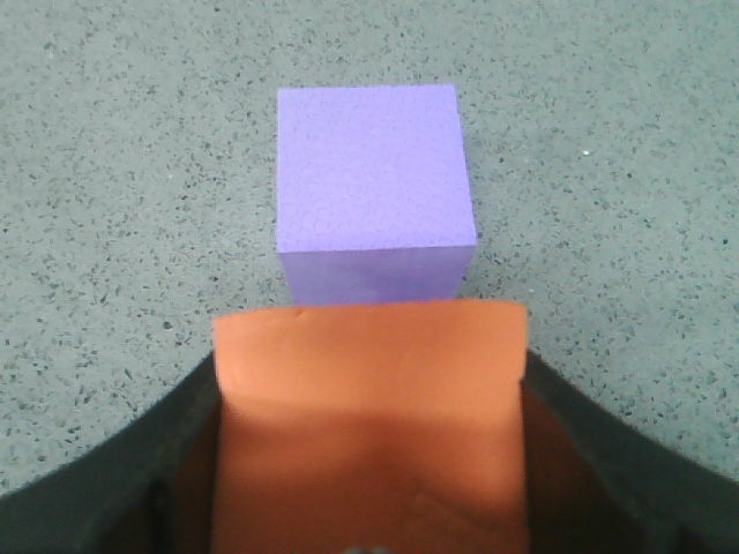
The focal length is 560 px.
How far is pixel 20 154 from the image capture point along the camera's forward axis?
25.0 cm

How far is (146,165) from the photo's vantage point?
0.817ft

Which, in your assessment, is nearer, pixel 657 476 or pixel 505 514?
pixel 657 476

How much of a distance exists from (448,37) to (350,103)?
0.12m

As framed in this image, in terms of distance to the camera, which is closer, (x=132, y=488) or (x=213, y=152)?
(x=132, y=488)

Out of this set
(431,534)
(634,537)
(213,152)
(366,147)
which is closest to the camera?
(634,537)

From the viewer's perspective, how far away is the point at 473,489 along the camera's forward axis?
0.312 feet

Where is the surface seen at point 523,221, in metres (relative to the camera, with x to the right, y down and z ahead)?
(0.065, -0.013, 0.240)

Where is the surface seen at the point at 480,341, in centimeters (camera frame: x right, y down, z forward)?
(1.9, 1.6, 9.9)

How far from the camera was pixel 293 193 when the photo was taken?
176 millimetres

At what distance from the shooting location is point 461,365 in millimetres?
98

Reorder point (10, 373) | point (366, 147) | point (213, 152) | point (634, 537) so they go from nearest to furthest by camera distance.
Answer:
1. point (634, 537)
2. point (366, 147)
3. point (10, 373)
4. point (213, 152)

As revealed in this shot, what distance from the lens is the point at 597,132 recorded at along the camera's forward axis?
10.21 inches

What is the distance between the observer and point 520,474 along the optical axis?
96mm

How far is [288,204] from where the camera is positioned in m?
0.17

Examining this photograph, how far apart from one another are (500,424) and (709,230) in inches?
7.49

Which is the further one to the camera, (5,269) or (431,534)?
(5,269)

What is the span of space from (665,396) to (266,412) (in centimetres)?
17.4

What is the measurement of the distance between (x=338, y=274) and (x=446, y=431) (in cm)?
9.5

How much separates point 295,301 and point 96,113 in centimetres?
13.6

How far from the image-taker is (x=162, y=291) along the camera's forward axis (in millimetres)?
225

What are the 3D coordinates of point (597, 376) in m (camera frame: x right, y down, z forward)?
(0.085, 0.047, 0.214)

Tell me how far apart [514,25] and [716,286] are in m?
0.15
